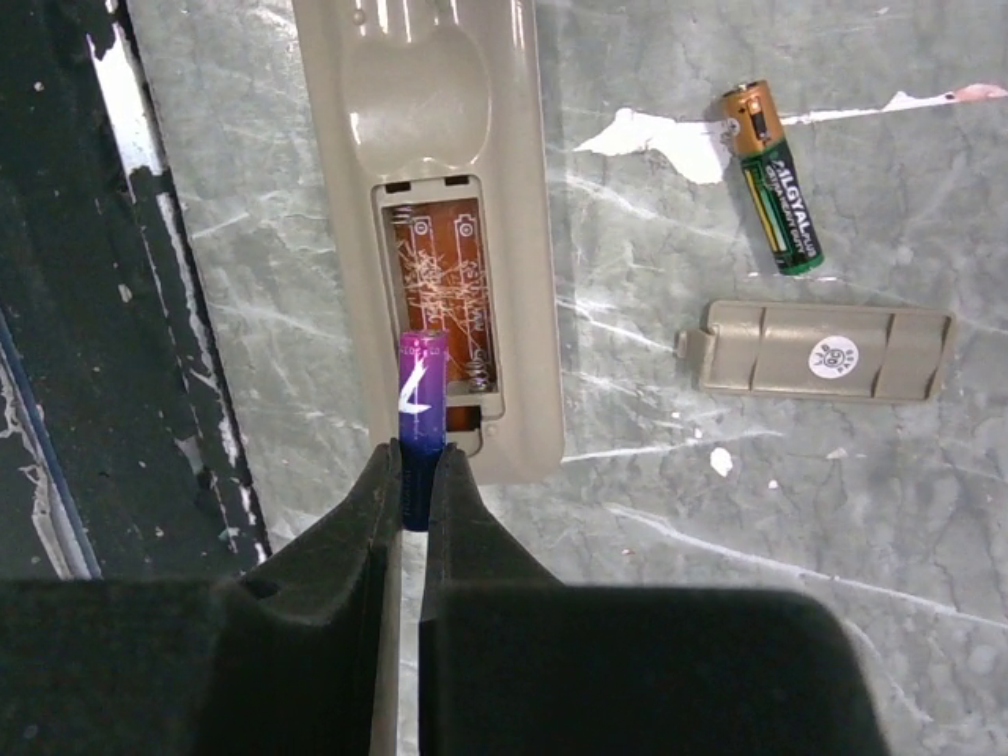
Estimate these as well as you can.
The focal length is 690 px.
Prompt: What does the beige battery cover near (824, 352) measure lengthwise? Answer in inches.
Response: 2.5 in.

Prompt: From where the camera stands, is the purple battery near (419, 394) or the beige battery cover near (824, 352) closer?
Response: The purple battery.

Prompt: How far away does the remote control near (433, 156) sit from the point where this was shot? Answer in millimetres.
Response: 141 mm.

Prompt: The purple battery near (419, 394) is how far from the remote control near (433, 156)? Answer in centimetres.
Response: 4.9 cm.

